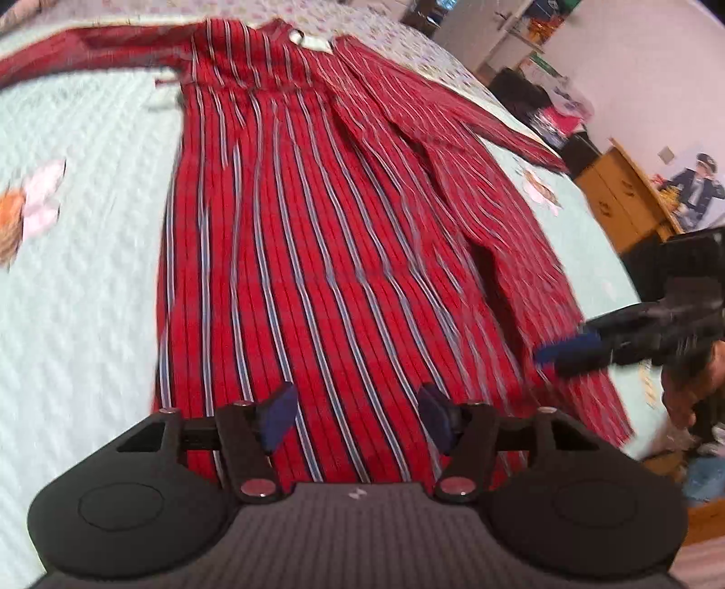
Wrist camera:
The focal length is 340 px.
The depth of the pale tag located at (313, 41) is 21.4 inches.
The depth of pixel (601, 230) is 27.6 inches.
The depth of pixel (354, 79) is 19.0 inches.
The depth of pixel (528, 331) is 12.3 inches.
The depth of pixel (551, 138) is 54.3 inches.
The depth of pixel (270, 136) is 11.5 inches.
